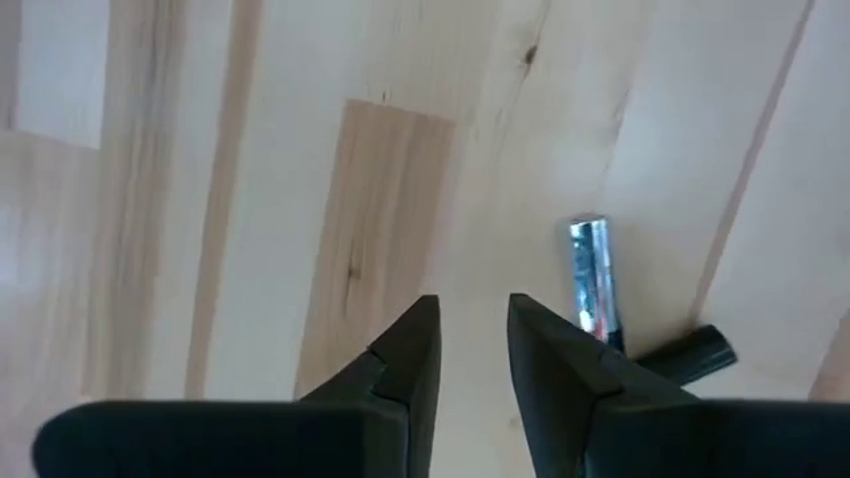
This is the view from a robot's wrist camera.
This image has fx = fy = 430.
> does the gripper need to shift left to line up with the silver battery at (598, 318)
no
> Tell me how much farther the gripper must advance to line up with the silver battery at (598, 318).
0.033 meters
